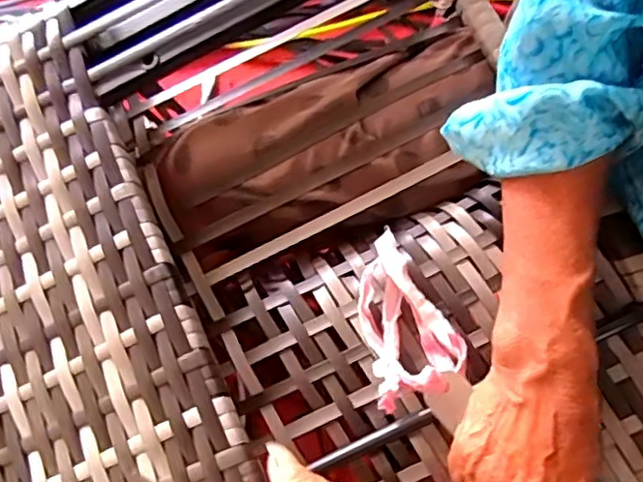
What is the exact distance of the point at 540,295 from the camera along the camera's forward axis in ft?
1.032

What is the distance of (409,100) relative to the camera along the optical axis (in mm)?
409

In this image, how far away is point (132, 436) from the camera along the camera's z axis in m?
0.352

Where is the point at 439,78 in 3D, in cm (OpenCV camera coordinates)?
(7.9, -10.9, 41.4)

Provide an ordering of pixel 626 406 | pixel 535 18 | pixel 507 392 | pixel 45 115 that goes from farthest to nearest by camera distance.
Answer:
pixel 45 115 → pixel 626 406 → pixel 507 392 → pixel 535 18

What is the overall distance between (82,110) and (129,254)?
100 mm

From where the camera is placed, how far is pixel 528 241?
0.321m

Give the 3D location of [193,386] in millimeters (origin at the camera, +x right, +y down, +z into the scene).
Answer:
(-71, 81, 347)

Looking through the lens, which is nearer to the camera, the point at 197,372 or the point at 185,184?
the point at 197,372

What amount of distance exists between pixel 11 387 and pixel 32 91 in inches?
7.28

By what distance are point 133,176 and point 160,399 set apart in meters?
0.135

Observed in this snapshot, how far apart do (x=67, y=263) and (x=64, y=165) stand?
6.2 centimetres

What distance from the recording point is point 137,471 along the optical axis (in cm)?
34.8

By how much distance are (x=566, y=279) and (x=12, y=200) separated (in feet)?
1.091

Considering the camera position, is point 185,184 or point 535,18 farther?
point 185,184

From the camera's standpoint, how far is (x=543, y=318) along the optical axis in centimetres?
31.2

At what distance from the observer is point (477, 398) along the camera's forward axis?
0.341 m

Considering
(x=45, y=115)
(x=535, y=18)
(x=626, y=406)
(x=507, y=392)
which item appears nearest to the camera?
(x=535, y=18)

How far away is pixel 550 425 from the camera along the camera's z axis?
0.311 metres

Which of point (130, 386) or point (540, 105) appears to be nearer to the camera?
point (540, 105)

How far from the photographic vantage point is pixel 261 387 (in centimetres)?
40.2

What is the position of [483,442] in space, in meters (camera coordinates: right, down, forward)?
(0.086, 0.107, 0.328)

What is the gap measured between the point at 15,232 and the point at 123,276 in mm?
81
